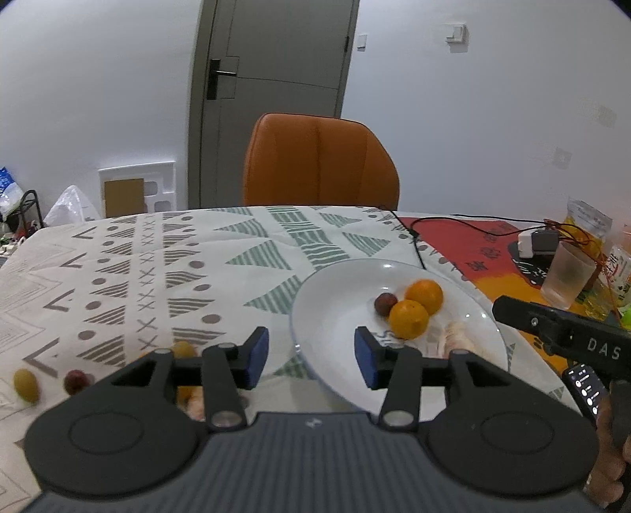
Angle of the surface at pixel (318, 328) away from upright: 47°
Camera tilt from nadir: 60°
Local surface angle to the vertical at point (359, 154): 19°
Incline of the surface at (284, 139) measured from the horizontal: 61°
